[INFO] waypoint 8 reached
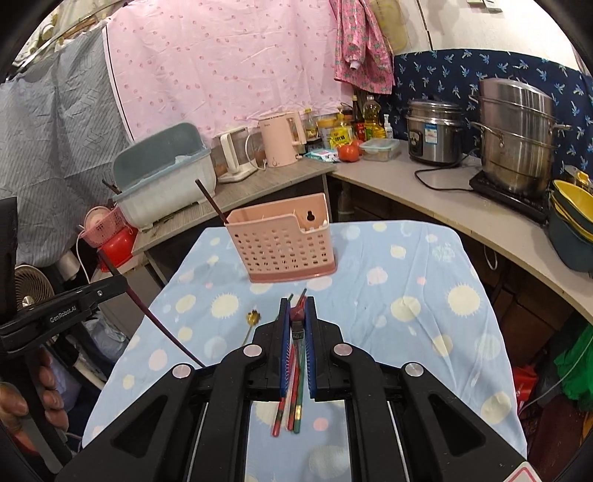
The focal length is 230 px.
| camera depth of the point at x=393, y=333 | 30.6 cm. |
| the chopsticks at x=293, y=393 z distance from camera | 27.0 cm. |
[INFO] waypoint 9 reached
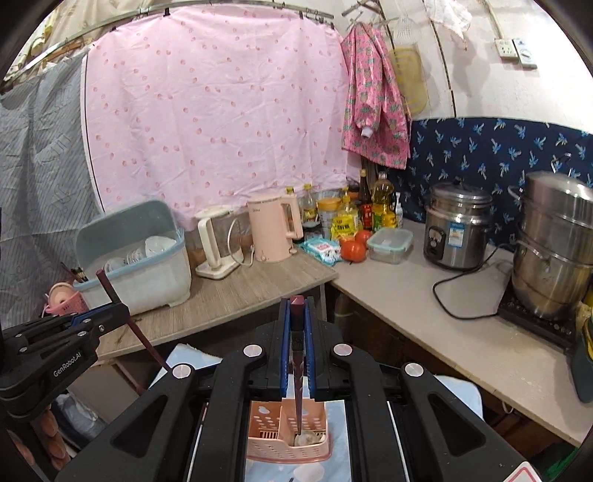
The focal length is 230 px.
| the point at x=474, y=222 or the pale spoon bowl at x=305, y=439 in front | The pale spoon bowl at x=305, y=439. |
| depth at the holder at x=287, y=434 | 25.7 cm. |
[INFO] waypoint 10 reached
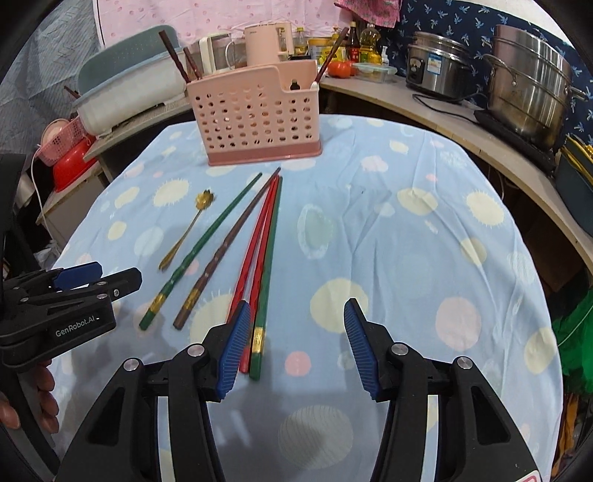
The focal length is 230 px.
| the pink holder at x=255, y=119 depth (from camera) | 27.7 cm. |
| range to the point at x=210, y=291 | 19.2 cm. |
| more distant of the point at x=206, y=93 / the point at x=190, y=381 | The point at x=206, y=93. |
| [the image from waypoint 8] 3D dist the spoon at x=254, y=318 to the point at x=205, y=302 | 13.8 cm. |
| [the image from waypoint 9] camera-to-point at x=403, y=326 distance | 48.7 cm. |
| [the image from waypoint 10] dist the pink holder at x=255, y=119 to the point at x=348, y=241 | 21.1 cm. |
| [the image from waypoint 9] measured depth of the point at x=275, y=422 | 29.1 cm. |
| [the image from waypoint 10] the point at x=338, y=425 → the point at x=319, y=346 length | 6.1 cm. |
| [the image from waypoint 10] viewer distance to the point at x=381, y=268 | 19.3 cm. |
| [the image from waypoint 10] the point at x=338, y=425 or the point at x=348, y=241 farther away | The point at x=348, y=241. |
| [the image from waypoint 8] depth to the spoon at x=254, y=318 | 38.9 cm. |
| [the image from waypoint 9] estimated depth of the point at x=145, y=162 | 64.1 cm. |
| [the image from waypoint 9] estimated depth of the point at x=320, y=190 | 107.5 cm. |
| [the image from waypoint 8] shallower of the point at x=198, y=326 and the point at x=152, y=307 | The point at x=198, y=326. |
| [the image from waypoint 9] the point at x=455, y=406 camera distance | 4.2 cm. |
